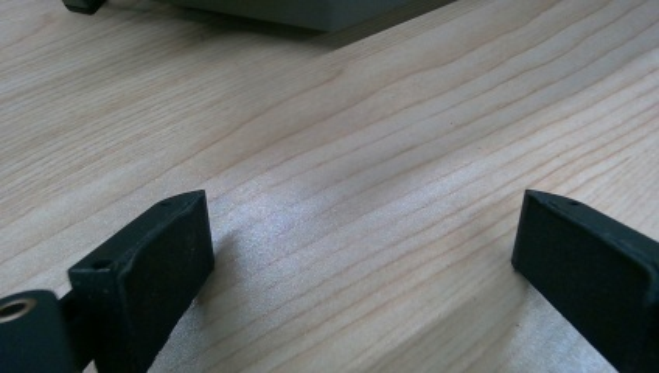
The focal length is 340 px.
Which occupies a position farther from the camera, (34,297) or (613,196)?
(613,196)

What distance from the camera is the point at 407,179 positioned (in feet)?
0.321

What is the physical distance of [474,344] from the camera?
7.9 cm

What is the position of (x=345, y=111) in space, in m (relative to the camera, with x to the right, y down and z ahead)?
(0.005, -0.024, 0.109)

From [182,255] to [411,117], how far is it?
0.253 feet

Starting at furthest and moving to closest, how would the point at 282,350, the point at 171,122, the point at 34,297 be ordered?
the point at 171,122 → the point at 282,350 → the point at 34,297

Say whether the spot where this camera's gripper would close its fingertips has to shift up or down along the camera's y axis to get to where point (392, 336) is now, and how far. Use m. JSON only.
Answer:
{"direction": "down", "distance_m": 0.028}

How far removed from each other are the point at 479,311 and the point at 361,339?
0.030 meters

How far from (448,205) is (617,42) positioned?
97mm

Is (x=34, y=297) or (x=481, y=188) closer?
(x=34, y=297)

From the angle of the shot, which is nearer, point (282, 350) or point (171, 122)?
point (282, 350)

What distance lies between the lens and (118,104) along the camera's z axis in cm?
10.9

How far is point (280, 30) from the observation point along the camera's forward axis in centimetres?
12.5

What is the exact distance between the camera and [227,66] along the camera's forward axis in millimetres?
117

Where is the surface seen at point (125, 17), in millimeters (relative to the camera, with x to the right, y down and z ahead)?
(-78, -65, 128)

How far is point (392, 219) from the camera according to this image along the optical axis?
9.2 cm

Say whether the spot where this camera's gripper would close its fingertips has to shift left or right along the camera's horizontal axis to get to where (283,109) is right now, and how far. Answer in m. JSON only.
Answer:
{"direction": "left", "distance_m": 0.024}

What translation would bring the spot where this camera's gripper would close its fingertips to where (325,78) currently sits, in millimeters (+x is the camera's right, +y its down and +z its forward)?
(-11, -44, 1)

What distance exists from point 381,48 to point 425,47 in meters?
0.016

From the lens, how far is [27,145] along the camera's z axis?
0.335ft

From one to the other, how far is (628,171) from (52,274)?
0.533 feet

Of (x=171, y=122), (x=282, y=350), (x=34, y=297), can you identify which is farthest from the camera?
(x=171, y=122)

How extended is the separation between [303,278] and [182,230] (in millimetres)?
32

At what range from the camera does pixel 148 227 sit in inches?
2.52

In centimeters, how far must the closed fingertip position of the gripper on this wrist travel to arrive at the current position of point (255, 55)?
6.5

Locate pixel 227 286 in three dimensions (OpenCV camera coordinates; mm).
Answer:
(-25, 25, 83)

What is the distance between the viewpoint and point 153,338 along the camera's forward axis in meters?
0.061
